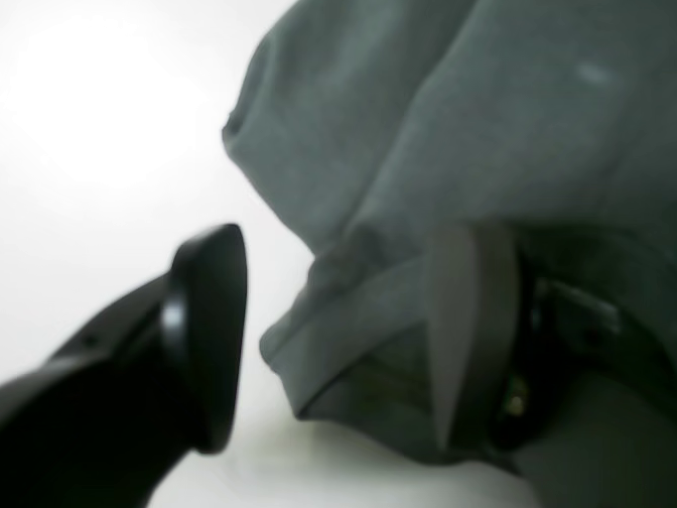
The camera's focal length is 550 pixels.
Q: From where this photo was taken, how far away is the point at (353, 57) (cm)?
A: 15.7 cm.
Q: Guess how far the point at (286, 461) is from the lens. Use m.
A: 0.213 m.
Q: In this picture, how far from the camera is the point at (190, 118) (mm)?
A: 181 mm.
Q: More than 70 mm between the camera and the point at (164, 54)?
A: Yes.
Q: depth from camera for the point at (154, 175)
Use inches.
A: 7.3 in.
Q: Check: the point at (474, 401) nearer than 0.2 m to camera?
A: Yes.
